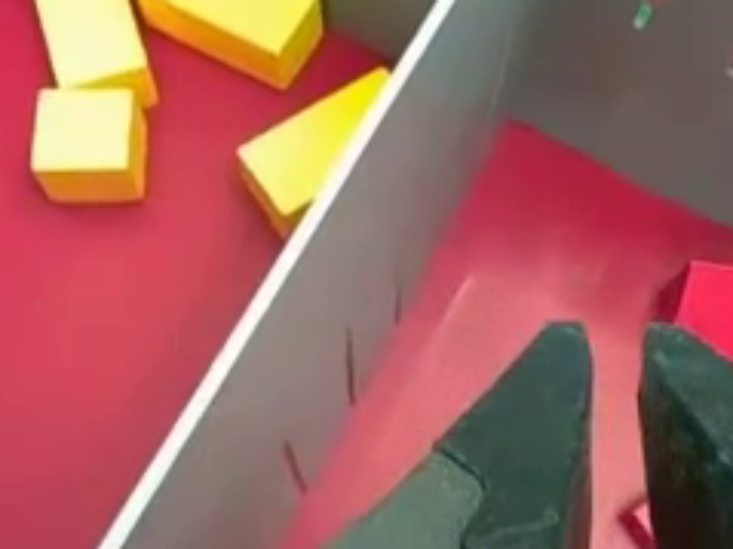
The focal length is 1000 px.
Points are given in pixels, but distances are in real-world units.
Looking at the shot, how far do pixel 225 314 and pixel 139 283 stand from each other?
0.03 meters

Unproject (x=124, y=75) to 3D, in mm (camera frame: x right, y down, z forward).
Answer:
(-84, -71, 361)

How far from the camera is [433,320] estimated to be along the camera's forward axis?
14.10 inches

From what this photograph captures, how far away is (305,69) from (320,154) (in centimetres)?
5.8

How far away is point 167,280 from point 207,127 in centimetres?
6.1

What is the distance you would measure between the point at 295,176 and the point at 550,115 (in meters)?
0.10

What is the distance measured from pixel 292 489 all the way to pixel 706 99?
0.18 meters

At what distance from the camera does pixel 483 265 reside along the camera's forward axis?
1.202ft

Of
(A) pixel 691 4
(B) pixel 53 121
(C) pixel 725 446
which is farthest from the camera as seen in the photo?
(B) pixel 53 121

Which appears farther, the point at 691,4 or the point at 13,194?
the point at 13,194

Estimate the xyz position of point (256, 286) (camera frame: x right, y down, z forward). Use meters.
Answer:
(-0.038, 0.004, 0.365)

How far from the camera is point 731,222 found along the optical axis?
366 mm

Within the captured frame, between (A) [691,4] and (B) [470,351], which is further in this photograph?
(B) [470,351]

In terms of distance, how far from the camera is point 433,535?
6.3cm

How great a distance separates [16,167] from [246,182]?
3.15 inches

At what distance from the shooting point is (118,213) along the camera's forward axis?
0.37 meters

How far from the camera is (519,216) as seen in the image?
371 mm

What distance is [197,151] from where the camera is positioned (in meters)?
0.38

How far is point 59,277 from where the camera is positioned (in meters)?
0.36

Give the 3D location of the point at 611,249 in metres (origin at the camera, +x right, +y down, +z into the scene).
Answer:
(0.093, -0.009, 0.367)

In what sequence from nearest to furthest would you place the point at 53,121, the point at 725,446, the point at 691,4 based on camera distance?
the point at 725,446 → the point at 691,4 → the point at 53,121

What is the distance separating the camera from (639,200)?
14.72 inches

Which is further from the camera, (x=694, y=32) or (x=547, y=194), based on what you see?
(x=547, y=194)
